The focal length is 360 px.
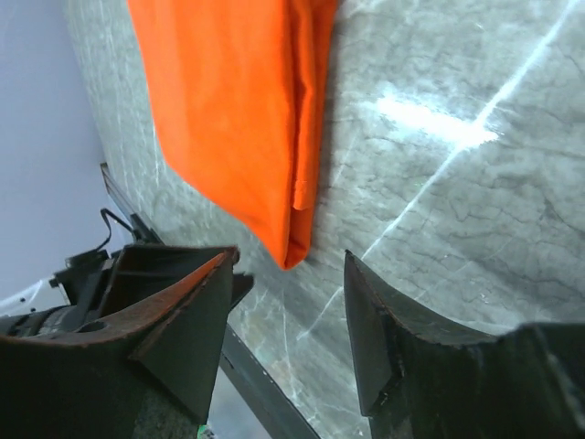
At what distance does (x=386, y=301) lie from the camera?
9.4 cm

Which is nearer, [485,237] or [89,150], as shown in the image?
[485,237]

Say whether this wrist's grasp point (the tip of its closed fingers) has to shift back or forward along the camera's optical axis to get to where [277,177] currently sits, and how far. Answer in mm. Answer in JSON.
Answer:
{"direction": "forward", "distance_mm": 52}

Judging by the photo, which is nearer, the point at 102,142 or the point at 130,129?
the point at 130,129

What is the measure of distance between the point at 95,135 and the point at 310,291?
66.7 cm

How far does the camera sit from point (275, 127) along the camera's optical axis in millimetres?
185

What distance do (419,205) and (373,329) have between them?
3.32 inches

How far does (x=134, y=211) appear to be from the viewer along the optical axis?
2.171ft

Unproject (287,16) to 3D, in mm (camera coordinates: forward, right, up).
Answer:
(150, -5, 85)

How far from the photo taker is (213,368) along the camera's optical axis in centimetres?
11.8

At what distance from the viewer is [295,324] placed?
0.964 ft

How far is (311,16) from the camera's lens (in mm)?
152

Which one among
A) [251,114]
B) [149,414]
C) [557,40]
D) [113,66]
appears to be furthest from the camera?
[113,66]

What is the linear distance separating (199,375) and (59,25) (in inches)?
28.70

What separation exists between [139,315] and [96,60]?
554mm

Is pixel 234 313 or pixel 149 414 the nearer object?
pixel 149 414

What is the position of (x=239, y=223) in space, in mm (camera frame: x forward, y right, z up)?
(313, -52, -5)

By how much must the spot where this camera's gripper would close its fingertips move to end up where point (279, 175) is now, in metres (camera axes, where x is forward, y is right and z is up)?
(0.049, -0.006, 0.042)

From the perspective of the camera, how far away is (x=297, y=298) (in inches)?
10.91

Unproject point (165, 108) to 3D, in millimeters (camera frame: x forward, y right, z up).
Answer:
(285, -107, 87)

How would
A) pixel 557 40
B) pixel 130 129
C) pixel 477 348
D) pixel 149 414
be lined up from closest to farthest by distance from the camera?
pixel 477 348, pixel 149 414, pixel 557 40, pixel 130 129

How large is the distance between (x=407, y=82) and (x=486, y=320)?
0.342 ft

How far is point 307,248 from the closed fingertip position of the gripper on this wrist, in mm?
84

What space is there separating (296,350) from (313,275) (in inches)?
3.87

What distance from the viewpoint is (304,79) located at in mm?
166

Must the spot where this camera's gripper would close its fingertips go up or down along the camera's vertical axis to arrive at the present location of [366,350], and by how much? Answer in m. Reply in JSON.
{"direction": "down", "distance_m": 0.018}

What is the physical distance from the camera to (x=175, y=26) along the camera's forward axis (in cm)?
22.3
